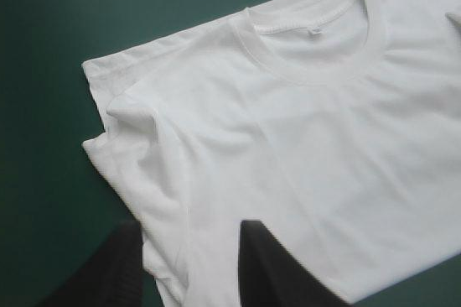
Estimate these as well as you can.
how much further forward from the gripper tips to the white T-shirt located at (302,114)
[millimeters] About 319mm.
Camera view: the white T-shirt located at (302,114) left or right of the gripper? Right.
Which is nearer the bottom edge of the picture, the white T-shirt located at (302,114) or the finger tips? The finger tips.
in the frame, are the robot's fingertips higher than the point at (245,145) No.
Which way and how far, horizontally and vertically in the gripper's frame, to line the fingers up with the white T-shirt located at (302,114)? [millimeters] 121mm to the right and 58mm down.
